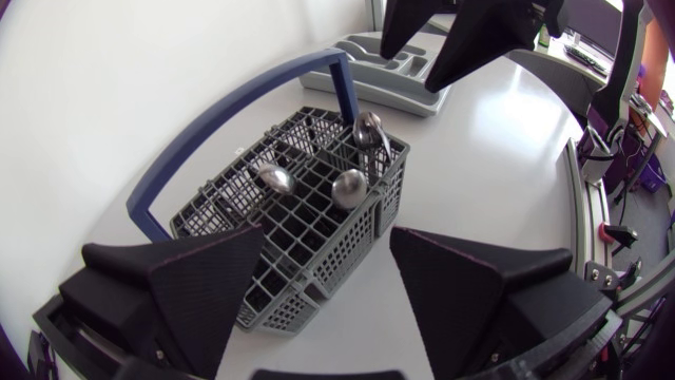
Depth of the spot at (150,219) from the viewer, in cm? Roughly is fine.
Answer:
about 11 cm
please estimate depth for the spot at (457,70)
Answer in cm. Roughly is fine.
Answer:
about 11 cm
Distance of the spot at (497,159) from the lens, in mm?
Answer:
about 335 mm
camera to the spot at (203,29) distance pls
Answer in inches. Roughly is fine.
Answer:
about 20 in
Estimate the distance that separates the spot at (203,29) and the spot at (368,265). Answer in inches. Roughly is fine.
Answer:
about 28 in
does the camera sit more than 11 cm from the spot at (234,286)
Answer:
no
